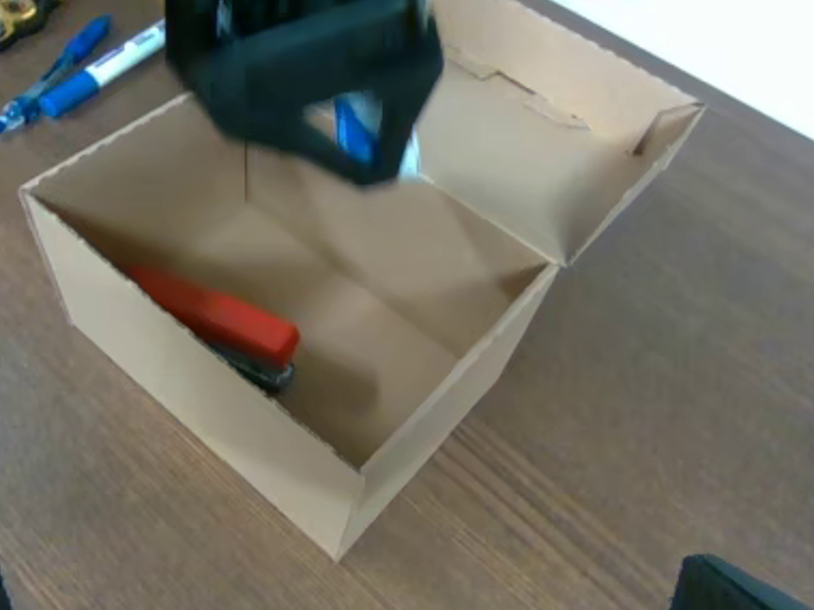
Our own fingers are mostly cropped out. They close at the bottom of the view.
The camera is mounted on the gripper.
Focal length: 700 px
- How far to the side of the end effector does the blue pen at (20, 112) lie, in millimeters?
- For the blue pen at (20, 112): 212 mm left.
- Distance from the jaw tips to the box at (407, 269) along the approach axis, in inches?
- Approximately 11.1 in.
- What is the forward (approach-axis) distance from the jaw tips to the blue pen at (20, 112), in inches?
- 15.6 in along the approach axis.
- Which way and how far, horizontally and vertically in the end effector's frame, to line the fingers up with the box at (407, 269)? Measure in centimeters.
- Go 3.3 cm right and 5.5 cm down.
